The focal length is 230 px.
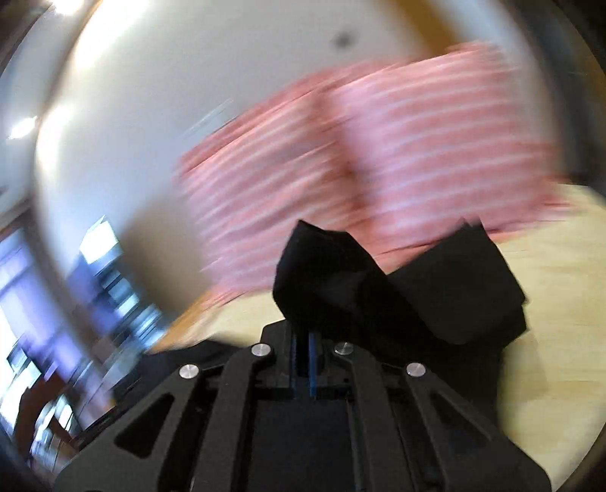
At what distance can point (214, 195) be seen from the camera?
1.930ft

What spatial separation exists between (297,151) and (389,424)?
51.0cm

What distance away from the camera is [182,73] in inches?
20.56

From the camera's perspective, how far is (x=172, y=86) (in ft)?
1.80

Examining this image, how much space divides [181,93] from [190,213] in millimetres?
430

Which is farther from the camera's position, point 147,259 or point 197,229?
point 147,259

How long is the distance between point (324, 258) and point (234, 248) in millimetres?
525

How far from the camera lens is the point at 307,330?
0.309 feet

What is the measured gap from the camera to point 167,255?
2.973 feet

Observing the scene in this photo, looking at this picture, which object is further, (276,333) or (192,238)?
(192,238)

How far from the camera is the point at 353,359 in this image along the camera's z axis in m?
0.07

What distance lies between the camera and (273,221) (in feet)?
1.74

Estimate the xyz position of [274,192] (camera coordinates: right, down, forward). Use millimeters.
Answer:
(-63, -126, 516)

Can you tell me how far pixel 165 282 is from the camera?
0.99 m

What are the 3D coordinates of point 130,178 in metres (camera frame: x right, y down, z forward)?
(-0.740, -0.300, 0.767)

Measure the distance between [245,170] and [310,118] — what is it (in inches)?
7.75

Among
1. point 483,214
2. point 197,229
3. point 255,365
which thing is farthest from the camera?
point 197,229
